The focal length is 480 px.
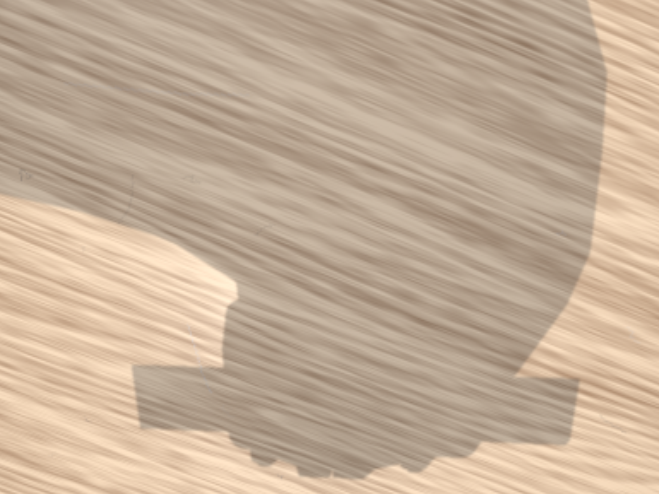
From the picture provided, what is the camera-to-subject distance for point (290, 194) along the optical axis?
132 mm

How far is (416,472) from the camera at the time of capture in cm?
14.8

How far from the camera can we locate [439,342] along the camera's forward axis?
0.139 metres

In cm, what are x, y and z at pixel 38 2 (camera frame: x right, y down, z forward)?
(-7.2, -6.0, 12.5)

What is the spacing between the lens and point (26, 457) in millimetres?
152

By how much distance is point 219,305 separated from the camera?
13.9 cm

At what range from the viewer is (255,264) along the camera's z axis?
136mm

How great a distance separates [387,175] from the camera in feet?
0.428

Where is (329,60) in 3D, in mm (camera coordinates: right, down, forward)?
(0, -45, 126)

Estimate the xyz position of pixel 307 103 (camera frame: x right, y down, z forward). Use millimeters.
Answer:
(-6, -36, 128)

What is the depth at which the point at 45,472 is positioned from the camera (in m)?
0.153

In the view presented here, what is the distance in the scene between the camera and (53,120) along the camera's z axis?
0.130 meters
